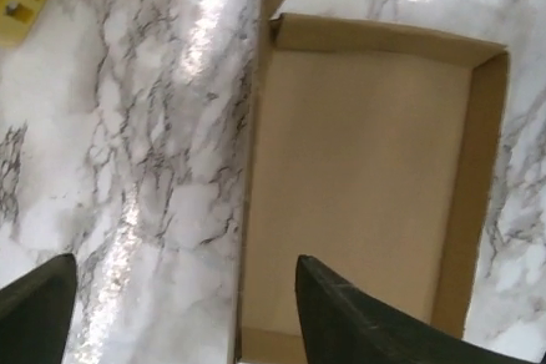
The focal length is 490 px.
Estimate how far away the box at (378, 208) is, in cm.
29.2
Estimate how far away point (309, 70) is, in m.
0.302
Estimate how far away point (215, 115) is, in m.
0.306
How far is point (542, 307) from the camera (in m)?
0.325
